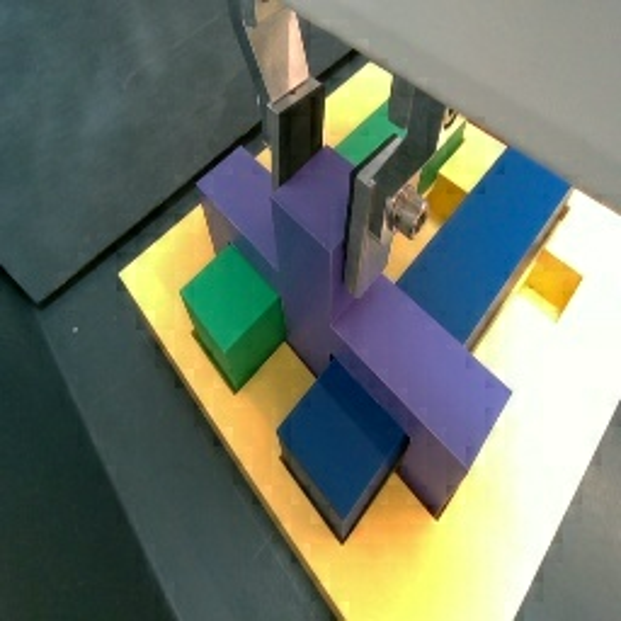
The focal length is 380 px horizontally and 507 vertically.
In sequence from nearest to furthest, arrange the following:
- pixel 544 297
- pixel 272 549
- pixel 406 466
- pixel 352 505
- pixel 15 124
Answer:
pixel 352 505
pixel 406 466
pixel 272 549
pixel 544 297
pixel 15 124

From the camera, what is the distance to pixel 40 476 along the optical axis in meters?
0.184

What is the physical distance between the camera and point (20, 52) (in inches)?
10.62

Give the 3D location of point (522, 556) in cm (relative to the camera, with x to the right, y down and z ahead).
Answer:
(8.7, 7.3, 14.9)

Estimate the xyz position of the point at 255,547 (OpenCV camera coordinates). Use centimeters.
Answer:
(-2.6, 9.6, 20.6)

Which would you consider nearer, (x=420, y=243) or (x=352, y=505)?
(x=352, y=505)

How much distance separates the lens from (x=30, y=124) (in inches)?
10.79

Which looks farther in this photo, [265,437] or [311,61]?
[311,61]

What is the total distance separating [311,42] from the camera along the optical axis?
37.7 cm

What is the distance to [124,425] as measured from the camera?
24.3 cm

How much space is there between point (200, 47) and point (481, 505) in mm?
331

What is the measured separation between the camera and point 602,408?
172 millimetres

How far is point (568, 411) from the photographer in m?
0.173

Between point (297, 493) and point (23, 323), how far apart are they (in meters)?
0.223

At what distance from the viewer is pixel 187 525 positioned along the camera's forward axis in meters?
0.214

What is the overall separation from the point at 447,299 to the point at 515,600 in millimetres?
92

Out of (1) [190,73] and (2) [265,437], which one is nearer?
(2) [265,437]

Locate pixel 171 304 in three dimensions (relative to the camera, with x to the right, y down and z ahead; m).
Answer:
(-0.075, -0.004, 0.215)

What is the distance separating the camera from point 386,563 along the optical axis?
15.2 cm

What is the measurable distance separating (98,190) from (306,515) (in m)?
0.252

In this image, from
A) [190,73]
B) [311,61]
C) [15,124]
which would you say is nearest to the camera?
[15,124]

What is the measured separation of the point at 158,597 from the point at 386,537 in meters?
0.123
